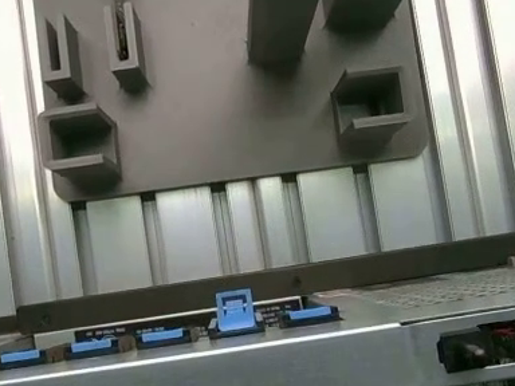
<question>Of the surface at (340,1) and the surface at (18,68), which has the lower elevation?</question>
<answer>the surface at (18,68)</answer>
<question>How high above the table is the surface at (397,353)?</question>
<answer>16.7 centimetres</answer>
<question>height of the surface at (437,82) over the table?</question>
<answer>0.0 centimetres</answer>
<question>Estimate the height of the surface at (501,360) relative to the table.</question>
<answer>16.6 centimetres</answer>
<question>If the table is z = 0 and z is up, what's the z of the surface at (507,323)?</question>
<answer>16.7 centimetres</answer>
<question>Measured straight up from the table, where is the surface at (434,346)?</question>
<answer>16.7 centimetres</answer>
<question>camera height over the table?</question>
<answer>29.2 centimetres</answer>
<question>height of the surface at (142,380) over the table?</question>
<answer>16.7 centimetres</answer>
